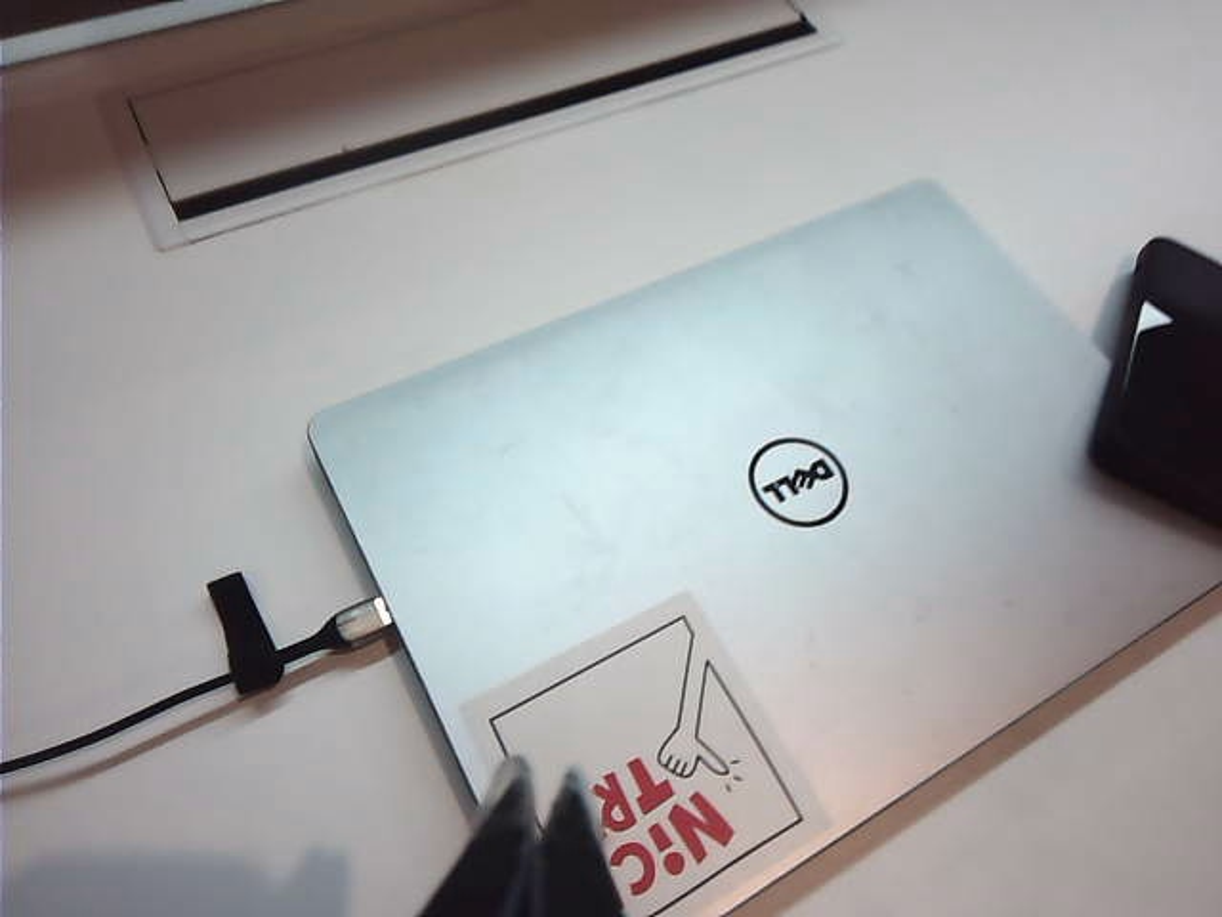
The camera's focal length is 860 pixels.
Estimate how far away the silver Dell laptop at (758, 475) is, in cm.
34.6
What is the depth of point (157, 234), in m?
0.404
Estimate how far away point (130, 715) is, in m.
0.296
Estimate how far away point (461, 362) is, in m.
0.358
